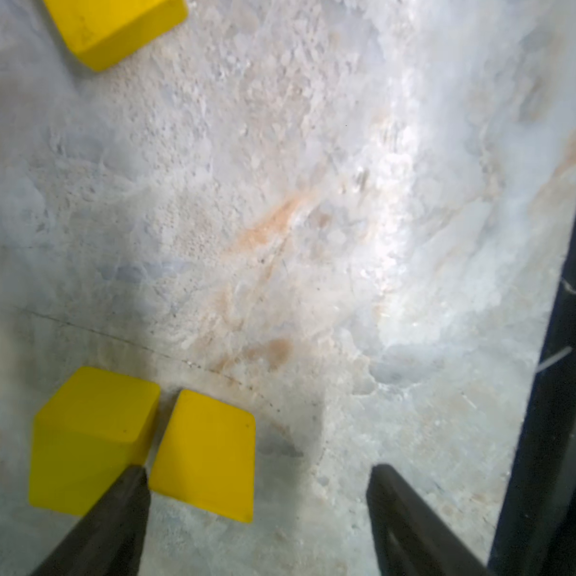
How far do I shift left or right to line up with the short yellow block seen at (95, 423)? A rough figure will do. Best guess: 2 inches left.
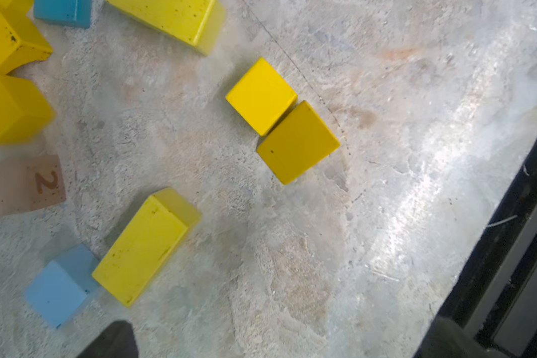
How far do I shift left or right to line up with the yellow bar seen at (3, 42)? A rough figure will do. Best guess: 6 inches left.
